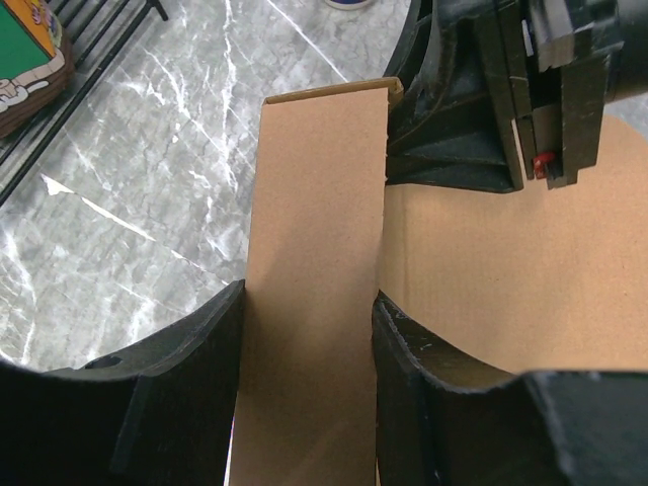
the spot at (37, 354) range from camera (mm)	250
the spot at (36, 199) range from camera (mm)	275
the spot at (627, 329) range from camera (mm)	211
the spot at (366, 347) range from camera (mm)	119
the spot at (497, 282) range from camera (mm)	218
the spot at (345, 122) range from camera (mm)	136
